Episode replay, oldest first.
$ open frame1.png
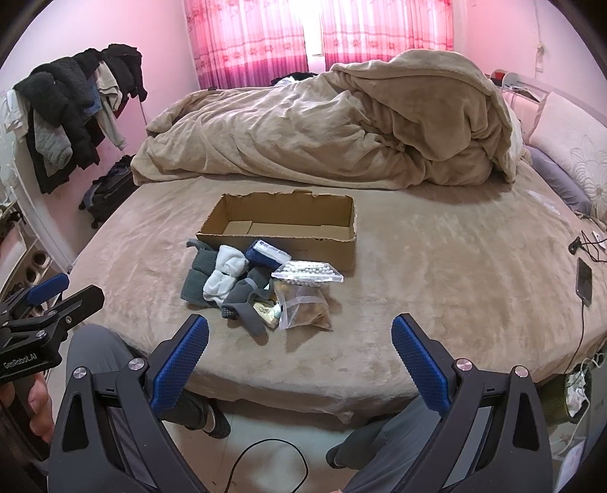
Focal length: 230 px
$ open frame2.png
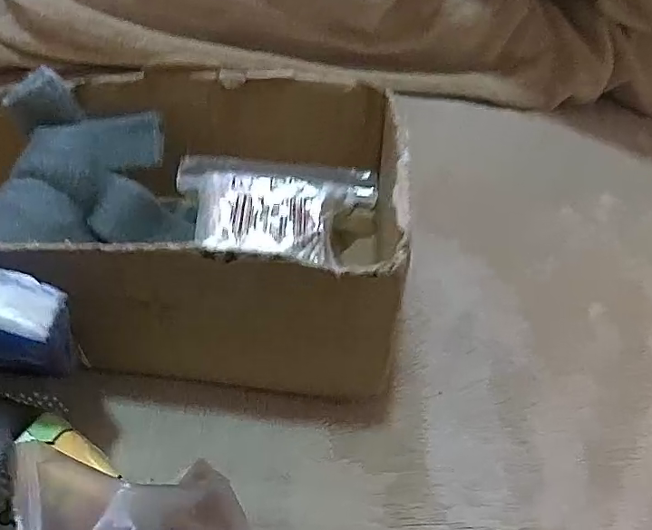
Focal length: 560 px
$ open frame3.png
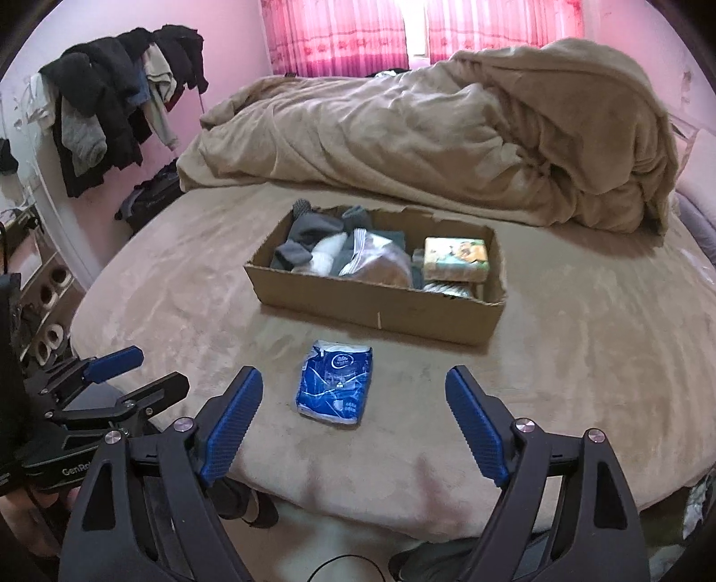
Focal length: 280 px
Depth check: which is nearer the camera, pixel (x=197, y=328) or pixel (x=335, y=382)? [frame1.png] Pretty sure it's pixel (x=197, y=328).
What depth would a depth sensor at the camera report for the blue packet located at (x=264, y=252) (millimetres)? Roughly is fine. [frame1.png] I'd say 311 mm.
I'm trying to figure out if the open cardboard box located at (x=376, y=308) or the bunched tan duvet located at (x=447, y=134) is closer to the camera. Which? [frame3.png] Going with the open cardboard box.
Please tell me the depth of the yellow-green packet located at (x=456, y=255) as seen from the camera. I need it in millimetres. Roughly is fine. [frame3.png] I'd say 254 mm.
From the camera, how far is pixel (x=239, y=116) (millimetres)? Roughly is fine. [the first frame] About 584 mm from the camera.
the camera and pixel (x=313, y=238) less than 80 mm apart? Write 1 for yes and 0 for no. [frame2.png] 0
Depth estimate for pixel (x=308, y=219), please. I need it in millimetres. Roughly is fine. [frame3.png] Estimated at 323 mm.
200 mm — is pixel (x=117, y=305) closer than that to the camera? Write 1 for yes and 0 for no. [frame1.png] 0
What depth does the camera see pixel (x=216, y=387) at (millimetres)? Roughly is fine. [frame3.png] The depth is 253 mm.
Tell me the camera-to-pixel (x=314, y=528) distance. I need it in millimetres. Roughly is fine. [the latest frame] Its depth is about 489 mm.
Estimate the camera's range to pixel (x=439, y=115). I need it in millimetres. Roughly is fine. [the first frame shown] 362 mm.
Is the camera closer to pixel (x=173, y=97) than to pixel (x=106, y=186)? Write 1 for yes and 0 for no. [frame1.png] 0
